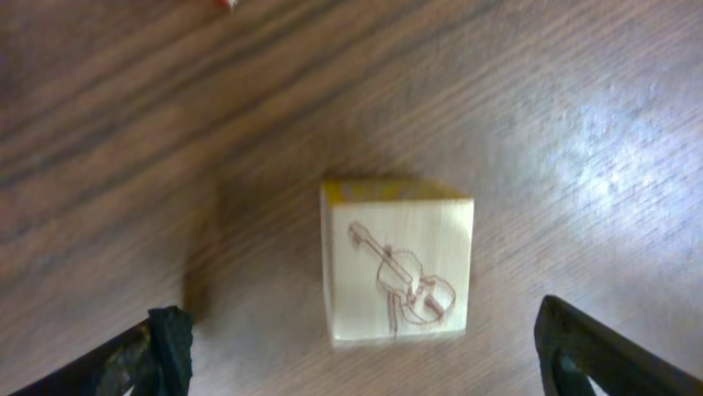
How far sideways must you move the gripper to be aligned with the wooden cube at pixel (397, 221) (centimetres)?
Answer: 1.1 cm right
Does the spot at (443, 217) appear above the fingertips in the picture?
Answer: yes
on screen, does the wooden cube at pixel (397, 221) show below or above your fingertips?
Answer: above
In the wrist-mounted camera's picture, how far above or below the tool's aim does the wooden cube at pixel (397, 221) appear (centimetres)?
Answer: 3.5 cm up
